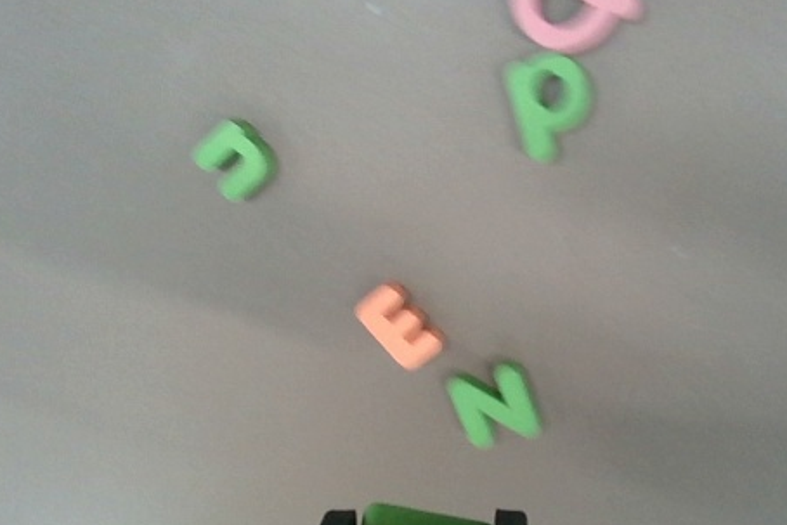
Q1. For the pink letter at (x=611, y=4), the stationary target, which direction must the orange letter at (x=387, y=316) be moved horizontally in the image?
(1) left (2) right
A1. 2

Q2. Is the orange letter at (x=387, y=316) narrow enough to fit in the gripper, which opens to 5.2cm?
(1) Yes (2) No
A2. 1

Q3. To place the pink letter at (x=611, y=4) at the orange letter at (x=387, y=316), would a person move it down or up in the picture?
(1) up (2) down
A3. 2

